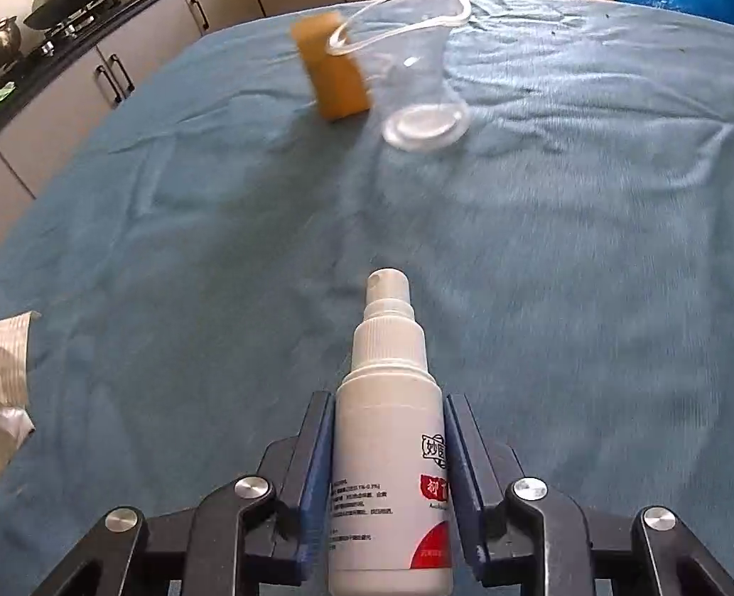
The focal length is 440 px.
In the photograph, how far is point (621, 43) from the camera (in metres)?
0.275

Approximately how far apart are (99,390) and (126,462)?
0.049 metres

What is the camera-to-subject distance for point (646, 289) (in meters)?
0.155

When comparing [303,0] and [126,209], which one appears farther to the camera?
[303,0]

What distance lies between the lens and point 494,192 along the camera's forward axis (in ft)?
0.672

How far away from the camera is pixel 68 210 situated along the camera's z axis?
31.7 cm

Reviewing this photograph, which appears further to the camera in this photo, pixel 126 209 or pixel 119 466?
pixel 126 209

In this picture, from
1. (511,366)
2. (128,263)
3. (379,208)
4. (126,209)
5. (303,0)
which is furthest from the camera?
(303,0)

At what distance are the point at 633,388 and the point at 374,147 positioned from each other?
191 millimetres

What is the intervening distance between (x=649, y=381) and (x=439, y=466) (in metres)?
0.093

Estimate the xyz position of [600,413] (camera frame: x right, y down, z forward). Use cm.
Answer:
(8.2, 4.1, 13.5)

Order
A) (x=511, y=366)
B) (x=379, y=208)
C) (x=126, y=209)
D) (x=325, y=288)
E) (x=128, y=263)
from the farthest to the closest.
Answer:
1. (x=126, y=209)
2. (x=128, y=263)
3. (x=379, y=208)
4. (x=325, y=288)
5. (x=511, y=366)

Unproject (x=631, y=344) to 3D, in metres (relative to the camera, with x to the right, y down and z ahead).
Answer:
(0.101, 0.018, 0.145)

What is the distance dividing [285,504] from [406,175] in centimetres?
18.6

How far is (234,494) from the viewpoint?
79 mm

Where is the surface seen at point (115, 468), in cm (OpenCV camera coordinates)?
(-11.6, 7.8, 16.6)

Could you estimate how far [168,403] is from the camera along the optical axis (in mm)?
180

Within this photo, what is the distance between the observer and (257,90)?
0.342 metres

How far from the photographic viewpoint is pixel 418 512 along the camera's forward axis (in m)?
0.092

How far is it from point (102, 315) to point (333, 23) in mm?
228

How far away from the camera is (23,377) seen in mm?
208

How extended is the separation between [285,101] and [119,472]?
282 mm

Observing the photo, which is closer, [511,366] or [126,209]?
[511,366]
